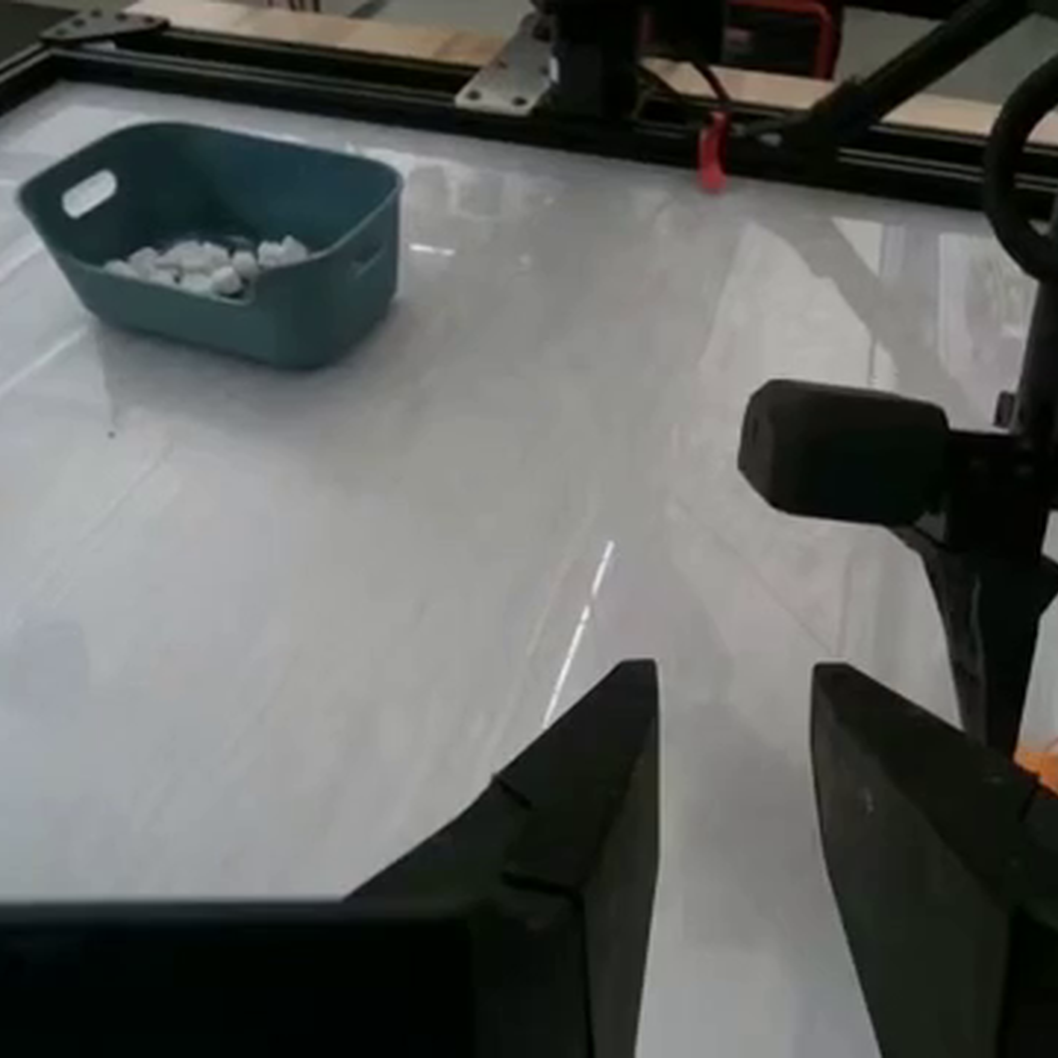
The blue-grey bin measures 16.0 centimeters across.
The blue-grey bin is at a depth of 47.2 centimeters.
